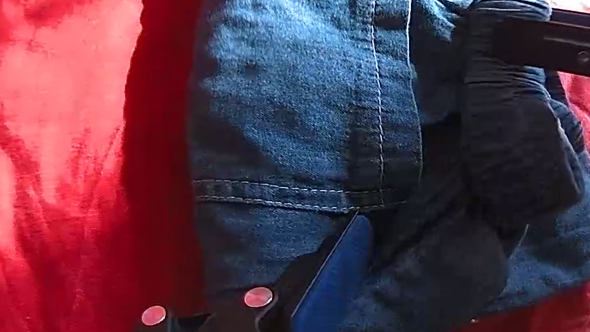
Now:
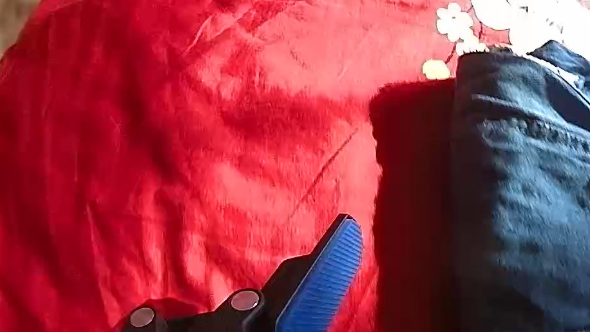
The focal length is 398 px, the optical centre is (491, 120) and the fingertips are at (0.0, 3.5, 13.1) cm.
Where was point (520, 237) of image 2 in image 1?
[239, 57]
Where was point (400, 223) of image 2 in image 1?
[153, 79]
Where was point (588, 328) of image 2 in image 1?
[334, 183]
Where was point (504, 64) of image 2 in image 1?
out of view
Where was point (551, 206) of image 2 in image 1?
[289, 22]
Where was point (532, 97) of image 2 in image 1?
out of view
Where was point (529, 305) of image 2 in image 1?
[242, 142]
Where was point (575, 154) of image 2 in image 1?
out of view
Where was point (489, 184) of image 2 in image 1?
[217, 7]
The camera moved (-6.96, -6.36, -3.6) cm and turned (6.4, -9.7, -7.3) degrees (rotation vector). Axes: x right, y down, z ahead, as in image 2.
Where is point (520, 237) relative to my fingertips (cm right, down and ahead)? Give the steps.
Same point in image 1: (239, 57)
Lens distortion: too large to triangulate
Depth by eye ≈ 15.6 cm
Right of the camera = (x − centre x) × depth ÷ focal length = (520 − 491) × 15.6 ÷ 398 = 1.1 cm
Down from the camera = (y − centre y) × depth ÷ focal length = (237 − 120) × 15.6 ÷ 398 = 4.6 cm
From the fingertips = (right, down, depth) − fingertips = (1.1, 4.6, 15.6) − (0.0, 3.5, 13.1) = (1.1, 1.1, 2.5) cm
Would closing now pinch that exact spot? no
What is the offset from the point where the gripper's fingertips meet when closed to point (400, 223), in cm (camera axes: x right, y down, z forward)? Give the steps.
Same point in image 1: (153, 79)
Lens distortion: too large to triangulate
Depth by eye ≈ 17.1 cm
Right of the camera ≈ -4.0 cm
Down from the camera ≈ 4.6 cm
From the fingertips = (right, down, depth) − fingertips = (-4.0, 4.6, 17.1) − (0.0, 3.5, 13.1) = (-4.0, 1.1, 4.0) cm
Would closing now pinch that exact spot? no
